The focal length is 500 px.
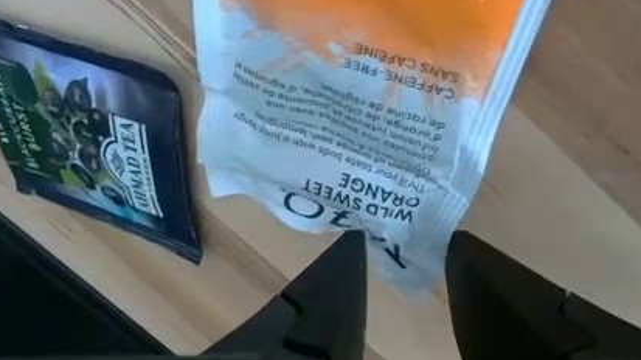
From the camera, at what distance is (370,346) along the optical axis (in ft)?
0.52

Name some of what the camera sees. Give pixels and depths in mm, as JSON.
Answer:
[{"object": "dark green sachet", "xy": [95, 140], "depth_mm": 143}, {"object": "white-and-orange sachet", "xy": [357, 55], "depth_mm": 97}]

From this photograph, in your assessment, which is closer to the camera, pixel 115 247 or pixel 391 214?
pixel 391 214

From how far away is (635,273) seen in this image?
0.10 m

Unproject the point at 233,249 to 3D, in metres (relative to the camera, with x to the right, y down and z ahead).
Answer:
(-0.026, 0.021, 0.159)

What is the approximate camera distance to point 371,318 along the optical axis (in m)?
0.15

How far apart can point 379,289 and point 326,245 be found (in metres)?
0.02

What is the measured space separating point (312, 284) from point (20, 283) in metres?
0.21

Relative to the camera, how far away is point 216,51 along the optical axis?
0.11 m

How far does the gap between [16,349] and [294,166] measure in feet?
0.77

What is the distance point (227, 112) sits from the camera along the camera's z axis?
0.389 ft

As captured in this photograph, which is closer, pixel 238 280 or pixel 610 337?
pixel 610 337

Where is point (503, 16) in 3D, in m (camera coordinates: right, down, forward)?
(0.031, -0.027, 0.081)

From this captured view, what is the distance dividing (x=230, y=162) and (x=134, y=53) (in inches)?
1.45

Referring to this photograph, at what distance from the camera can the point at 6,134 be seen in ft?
0.54

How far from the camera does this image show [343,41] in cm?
9.7

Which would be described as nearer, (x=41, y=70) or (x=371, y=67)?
(x=371, y=67)

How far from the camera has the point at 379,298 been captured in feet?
0.47
